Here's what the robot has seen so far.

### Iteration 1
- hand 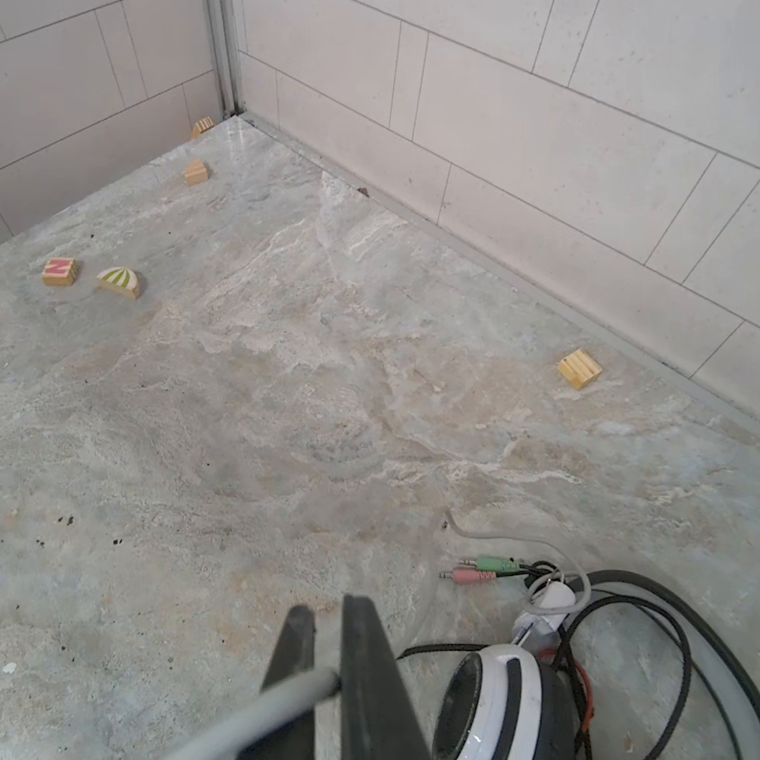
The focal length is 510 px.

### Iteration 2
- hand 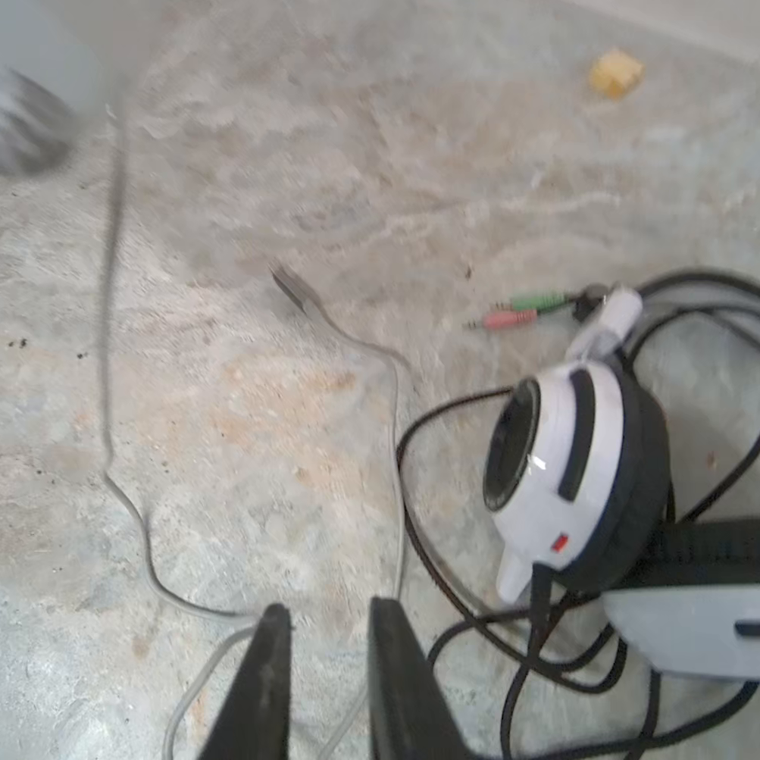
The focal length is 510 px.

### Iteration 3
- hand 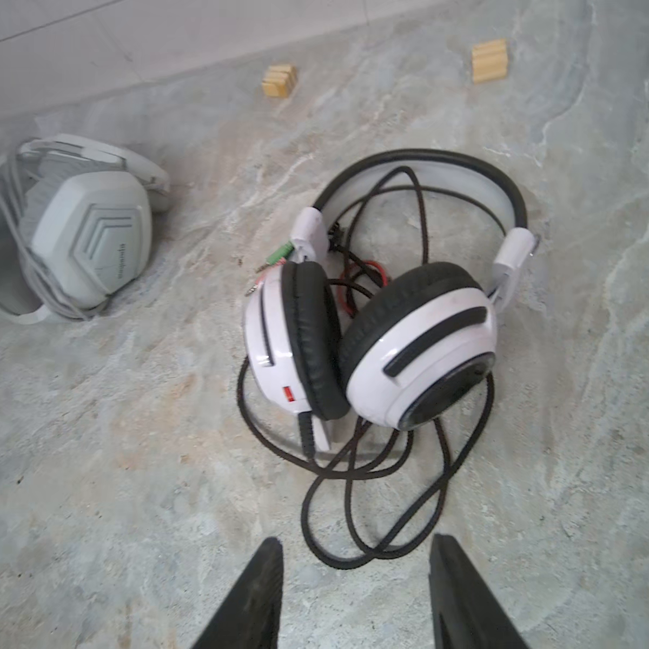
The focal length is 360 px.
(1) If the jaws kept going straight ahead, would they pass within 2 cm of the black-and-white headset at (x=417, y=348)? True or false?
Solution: False
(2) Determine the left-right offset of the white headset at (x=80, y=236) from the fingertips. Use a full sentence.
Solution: I need to move sideways to line up with the white headset at (x=80, y=236), and the move is 22.4 cm to the left.
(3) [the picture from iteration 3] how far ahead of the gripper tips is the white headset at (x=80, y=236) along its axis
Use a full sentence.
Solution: Along the tool axis, the white headset at (x=80, y=236) sits beyond the tool tip by 25.0 cm.
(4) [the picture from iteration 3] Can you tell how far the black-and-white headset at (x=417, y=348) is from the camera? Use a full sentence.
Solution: Relative to the camera, the black-and-white headset at (x=417, y=348) sits at a depth of 17.7 cm.
